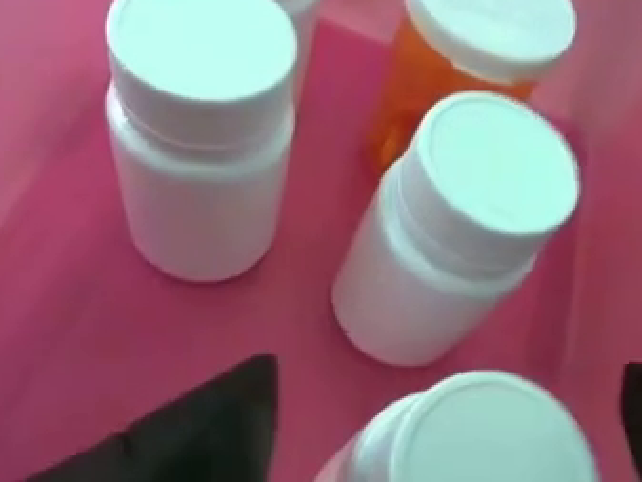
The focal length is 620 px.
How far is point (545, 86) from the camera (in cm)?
23.5
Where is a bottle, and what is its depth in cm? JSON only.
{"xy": [479, 191], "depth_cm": 12.1}
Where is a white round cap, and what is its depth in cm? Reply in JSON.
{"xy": [486, 2], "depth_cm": 15.1}
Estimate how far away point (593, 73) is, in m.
0.224
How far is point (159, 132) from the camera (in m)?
0.119
